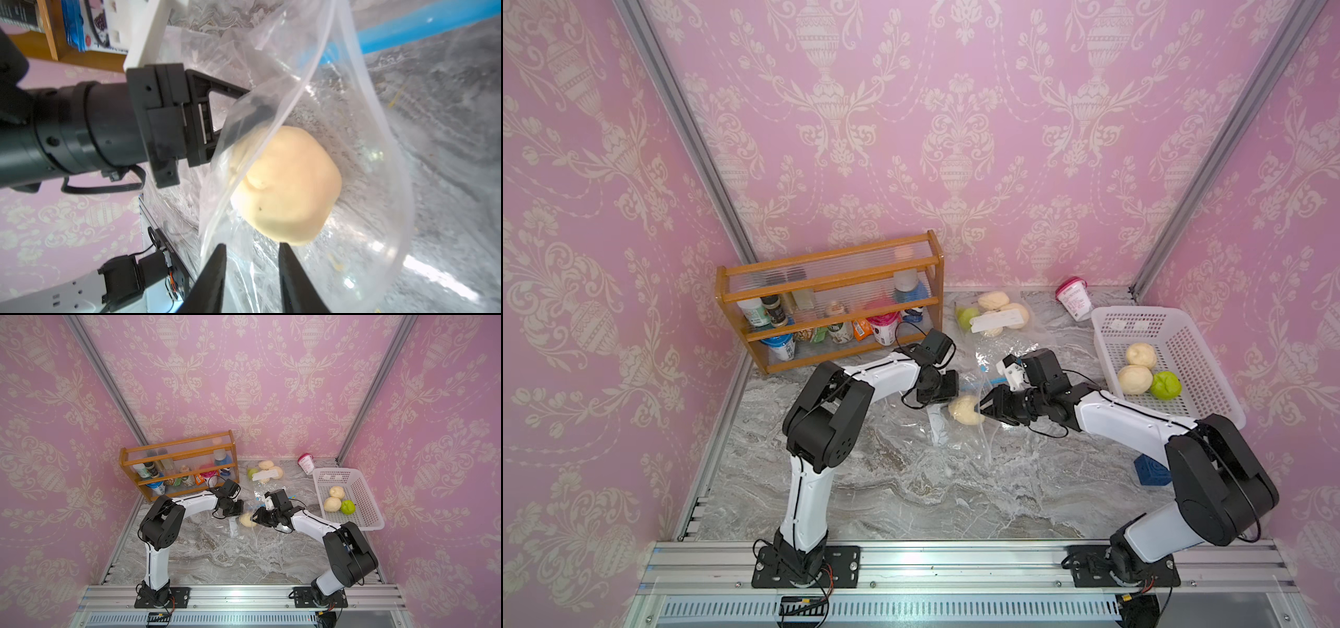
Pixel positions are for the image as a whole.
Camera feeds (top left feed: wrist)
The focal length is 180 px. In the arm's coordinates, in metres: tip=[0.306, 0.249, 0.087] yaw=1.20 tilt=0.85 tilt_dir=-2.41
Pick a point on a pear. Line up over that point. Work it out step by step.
Pear: pixel (285, 184)
Where the gripper would land: (278, 236)
Offset right in the image ≈ 0.001 m
Offset up in the image ≈ 0.031 m
Image right, in the arm's axes = (cos(yaw), sin(yaw)) = (cos(1.20), sin(1.20)) = (0.362, 0.932)
Image up, in the arm's axes = (-sin(yaw), cos(yaw)) = (-0.932, 0.362)
Move = offset right * image right + offset up * image up = 0.001 * (0.362, 0.932) + 0.031 * (-0.932, 0.362) = (-0.029, 0.012) m
New position = tip + move = (0.306, 0.249) + (-0.029, 0.012) = (0.277, 0.261) m
Length of the move = sqrt((-0.029)^2 + 0.012^2) = 0.031 m
Lined up before moving (within 0.02 m)? 0.031 >= 0.02, so no
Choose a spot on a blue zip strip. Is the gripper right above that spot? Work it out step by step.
Blue zip strip: pixel (422, 24)
Where the gripper would land: (278, 236)
Offset right in the image ≈ 0.054 m
Offset up in the image ≈ 0.117 m
Image right, in the arm's axes = (cos(yaw), sin(yaw)) = (cos(1.20), sin(1.20)) = (0.362, 0.932)
Image up, in the arm's axes = (-sin(yaw), cos(yaw)) = (-0.932, 0.362)
Move = offset right * image right + offset up * image up = 0.054 * (0.362, 0.932) + 0.117 * (-0.932, 0.362) = (-0.089, 0.093) m
New position = tip + move = (0.306, 0.249) + (-0.089, 0.093) = (0.217, 0.342) m
Length of the move = sqrt((-0.089)^2 + 0.093^2) = 0.129 m
Lined up (within 0.02 m)? 0.129 >= 0.02, so no
